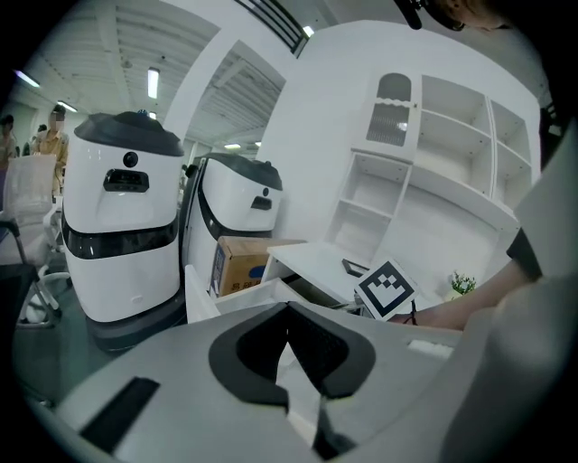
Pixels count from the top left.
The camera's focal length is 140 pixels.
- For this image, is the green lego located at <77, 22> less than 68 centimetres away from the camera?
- I don't see the green lego anywhere in the frame.
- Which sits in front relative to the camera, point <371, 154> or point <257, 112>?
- Point <371, 154>.
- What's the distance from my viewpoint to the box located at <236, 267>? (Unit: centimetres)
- 49 centimetres.
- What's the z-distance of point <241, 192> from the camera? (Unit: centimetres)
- 68 centimetres.
